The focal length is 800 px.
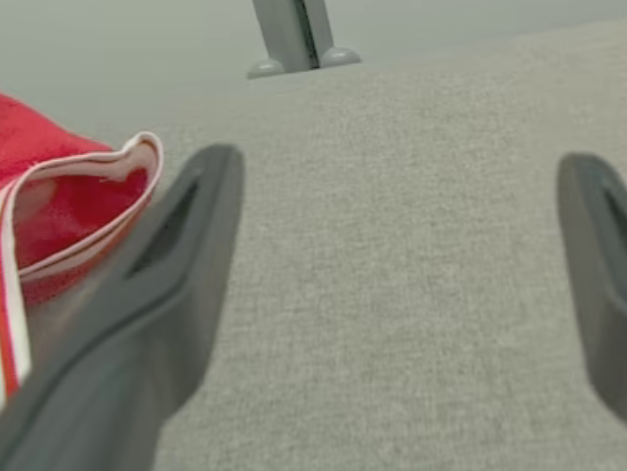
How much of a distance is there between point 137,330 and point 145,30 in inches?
27.24

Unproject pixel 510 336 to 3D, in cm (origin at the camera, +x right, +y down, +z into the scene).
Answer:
(5.8, 3.0, 23.7)

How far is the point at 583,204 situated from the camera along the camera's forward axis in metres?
0.09

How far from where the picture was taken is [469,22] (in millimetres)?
690

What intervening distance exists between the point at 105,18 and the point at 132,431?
0.71m

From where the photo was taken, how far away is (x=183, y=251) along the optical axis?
9.0cm

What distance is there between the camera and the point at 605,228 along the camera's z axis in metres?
0.09

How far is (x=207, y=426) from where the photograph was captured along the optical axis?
9.39 inches

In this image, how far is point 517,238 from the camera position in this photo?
269 millimetres

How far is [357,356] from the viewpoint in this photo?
0.24 meters

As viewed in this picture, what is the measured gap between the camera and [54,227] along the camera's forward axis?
298 millimetres

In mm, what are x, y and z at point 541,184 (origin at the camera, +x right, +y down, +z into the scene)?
(85, -19, 290)

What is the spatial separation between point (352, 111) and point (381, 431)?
185mm

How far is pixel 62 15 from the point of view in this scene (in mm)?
729

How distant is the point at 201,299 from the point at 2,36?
0.74m

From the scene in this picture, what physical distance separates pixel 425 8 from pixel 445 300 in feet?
1.61

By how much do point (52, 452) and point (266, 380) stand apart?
177mm

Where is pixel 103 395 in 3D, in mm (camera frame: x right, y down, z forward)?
(-19, 14, 77)
